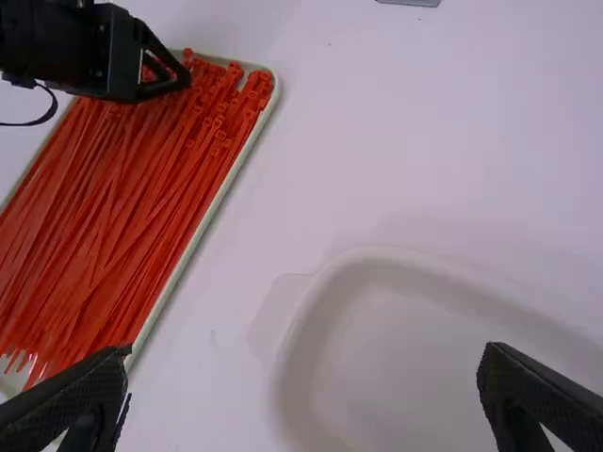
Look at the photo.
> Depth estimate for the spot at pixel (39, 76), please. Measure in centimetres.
about 25.9 centimetres
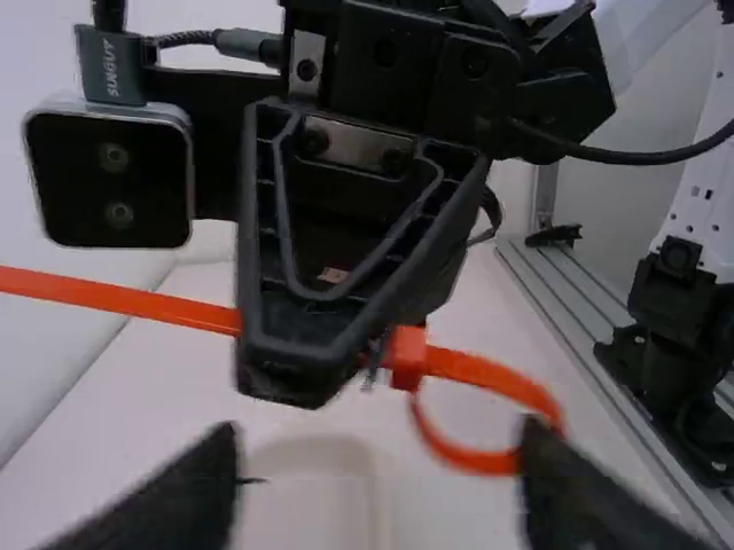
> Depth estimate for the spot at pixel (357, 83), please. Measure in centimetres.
about 12.9 centimetres
